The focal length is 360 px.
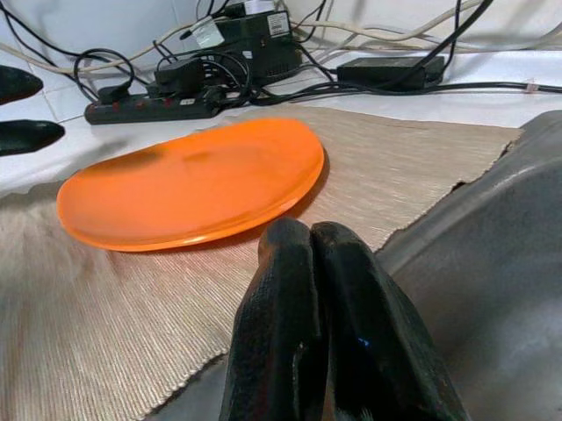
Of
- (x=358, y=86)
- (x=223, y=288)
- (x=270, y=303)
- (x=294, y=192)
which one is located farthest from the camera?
(x=358, y=86)

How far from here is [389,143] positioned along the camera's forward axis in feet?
0.997

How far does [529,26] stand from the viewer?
0.370 m

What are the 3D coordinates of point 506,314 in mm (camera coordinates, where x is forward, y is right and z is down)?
(279, 182, 89)

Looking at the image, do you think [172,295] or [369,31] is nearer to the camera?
[172,295]

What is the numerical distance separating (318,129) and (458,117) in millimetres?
141

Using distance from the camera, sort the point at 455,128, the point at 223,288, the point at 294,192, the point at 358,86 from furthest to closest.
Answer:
the point at 358,86, the point at 455,128, the point at 294,192, the point at 223,288

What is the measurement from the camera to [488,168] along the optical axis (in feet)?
0.789

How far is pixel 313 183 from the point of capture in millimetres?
242

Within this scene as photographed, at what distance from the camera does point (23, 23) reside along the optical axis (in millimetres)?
584

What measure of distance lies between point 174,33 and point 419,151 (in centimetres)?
58.2

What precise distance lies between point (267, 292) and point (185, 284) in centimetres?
13.6

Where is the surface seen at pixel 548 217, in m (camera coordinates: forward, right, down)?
(0.253, 0.196, 0.009)

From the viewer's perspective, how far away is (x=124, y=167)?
33.6cm

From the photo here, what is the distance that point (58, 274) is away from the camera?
223 mm

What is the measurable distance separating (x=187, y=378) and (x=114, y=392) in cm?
3.0

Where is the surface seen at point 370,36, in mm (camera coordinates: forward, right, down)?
(502, 128, -245)

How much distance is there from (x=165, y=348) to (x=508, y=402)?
278mm

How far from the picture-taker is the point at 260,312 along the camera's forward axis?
0.062 m

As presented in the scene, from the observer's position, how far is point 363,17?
0.519m

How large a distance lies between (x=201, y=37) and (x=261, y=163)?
16.72 inches

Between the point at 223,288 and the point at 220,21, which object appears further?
the point at 220,21

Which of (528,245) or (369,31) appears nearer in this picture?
(528,245)
